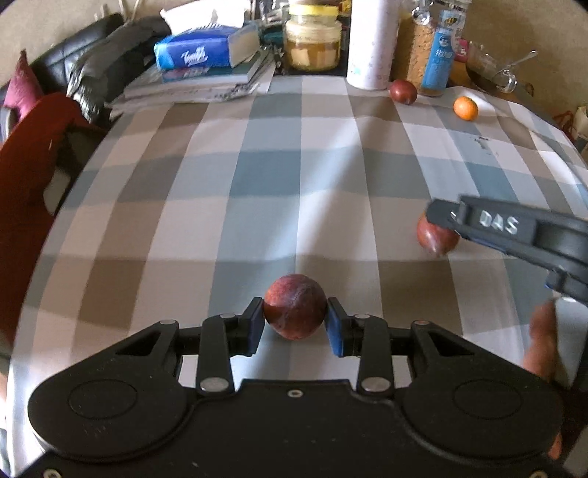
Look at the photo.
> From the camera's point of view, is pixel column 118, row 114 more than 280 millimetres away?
yes
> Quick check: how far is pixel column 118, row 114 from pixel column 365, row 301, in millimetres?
Roughly 470 millimetres in a straight line.
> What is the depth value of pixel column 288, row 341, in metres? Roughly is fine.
The depth is 0.17 metres.
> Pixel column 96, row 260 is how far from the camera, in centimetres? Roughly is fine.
It's 21 centimetres away.
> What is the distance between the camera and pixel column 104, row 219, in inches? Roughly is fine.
Somewhere near 9 inches.
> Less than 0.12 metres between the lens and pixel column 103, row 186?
no
